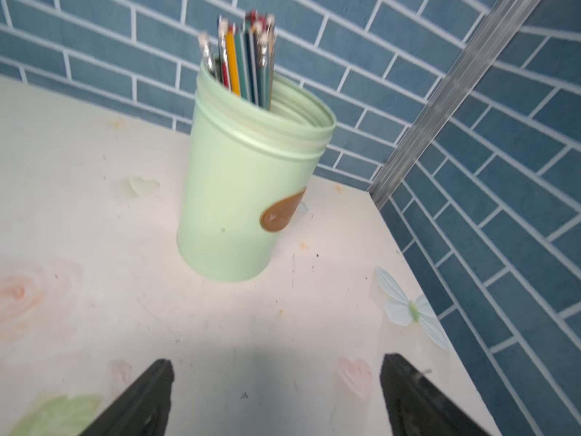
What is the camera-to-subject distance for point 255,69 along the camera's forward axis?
169 mm

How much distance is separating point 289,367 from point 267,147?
0.565 feet

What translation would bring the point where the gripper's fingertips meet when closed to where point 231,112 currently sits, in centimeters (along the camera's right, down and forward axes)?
(-3.0, -11.4, 5.7)

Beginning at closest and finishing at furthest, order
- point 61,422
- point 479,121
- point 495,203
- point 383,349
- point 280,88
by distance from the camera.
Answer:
1. point 61,422
2. point 280,88
3. point 383,349
4. point 495,203
5. point 479,121

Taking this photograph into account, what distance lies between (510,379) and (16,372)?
460mm

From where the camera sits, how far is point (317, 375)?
8.51 inches

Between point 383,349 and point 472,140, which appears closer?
point 383,349

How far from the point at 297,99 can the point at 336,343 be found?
218 mm

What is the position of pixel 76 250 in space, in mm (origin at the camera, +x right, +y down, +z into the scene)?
(-191, 27, 201)

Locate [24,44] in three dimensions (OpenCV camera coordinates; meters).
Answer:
(-0.389, -0.236, 0.334)

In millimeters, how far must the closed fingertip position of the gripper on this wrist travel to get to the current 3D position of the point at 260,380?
122

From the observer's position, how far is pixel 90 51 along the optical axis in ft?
1.153

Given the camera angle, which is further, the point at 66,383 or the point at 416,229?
the point at 416,229

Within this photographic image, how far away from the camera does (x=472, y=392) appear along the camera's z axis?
0.278 meters

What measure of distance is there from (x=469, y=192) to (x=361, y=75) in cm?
23.8

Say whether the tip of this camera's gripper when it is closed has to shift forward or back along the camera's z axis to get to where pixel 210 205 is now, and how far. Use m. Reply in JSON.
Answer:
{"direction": "forward", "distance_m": 0.097}

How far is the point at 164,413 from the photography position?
0.271 feet

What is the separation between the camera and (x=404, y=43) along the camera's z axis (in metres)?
0.381

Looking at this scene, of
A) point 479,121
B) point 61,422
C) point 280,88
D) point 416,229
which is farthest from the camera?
point 416,229

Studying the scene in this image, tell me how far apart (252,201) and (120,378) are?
14.7cm

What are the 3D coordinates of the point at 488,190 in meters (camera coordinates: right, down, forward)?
(0.285, -0.037, 0.381)

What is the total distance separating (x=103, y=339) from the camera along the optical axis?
166 mm

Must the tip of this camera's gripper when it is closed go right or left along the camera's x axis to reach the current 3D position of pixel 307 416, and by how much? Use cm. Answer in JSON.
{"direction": "right", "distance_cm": 1.9}

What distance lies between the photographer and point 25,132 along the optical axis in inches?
10.68

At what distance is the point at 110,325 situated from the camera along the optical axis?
0.569 feet

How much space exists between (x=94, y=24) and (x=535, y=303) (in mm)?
657

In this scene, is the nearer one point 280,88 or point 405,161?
point 280,88
